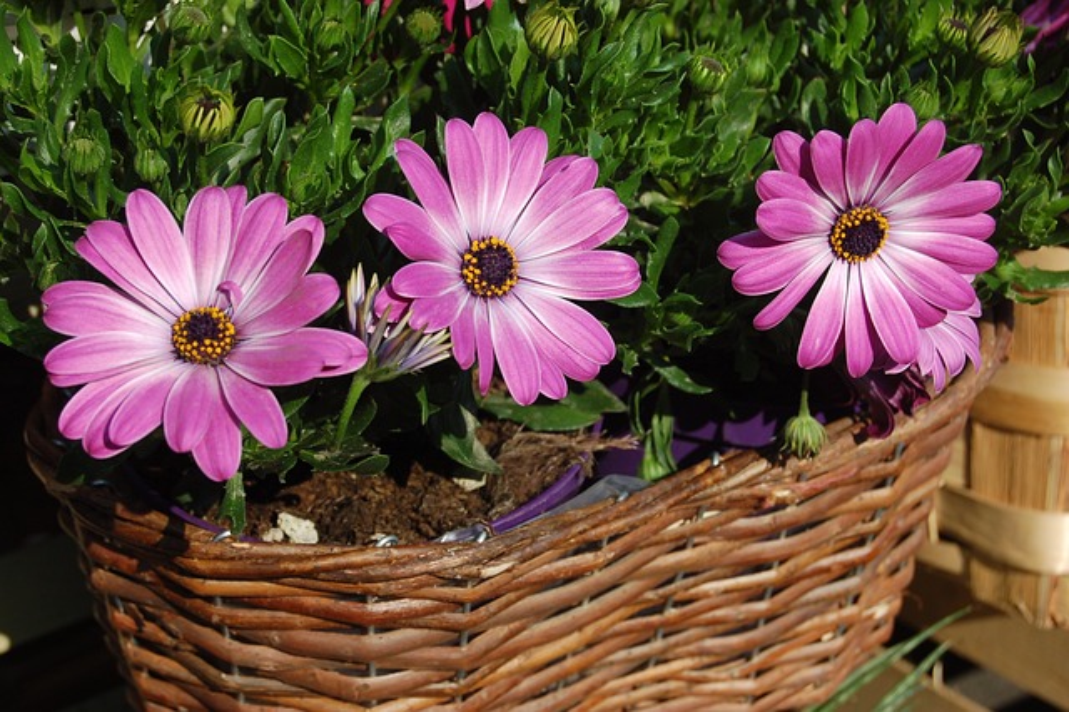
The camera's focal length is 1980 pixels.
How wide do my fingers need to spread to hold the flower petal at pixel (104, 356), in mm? roughly 9 mm
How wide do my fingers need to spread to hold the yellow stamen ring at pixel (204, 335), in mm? roughly 14 mm
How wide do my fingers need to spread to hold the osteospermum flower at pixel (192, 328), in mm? roughly 66 mm
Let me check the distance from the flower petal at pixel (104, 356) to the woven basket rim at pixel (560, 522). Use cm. Close to 11.8 cm.
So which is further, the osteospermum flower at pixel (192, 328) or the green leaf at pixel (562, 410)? The green leaf is further.
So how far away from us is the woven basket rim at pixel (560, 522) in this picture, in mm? Roughly 468 mm from the viewpoint.
